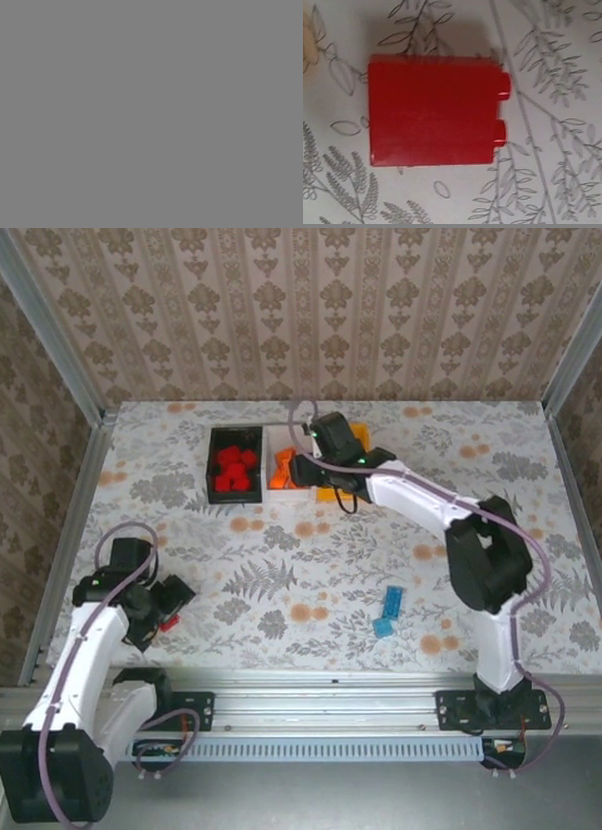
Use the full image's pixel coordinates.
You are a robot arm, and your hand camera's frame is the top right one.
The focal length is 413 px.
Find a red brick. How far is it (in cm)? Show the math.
Location: (435, 111)
Edge pixels: (368, 110), (498, 110)
Size in the image = 498 - 368 = 130 px
Physical size ≈ 3.9 cm
Distance from the camera = focal length * physical size / size in the image = 413 * 3.9 / 130 = 12.4 cm
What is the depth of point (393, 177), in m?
0.14
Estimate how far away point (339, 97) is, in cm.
12.9
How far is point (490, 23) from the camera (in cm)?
13.2
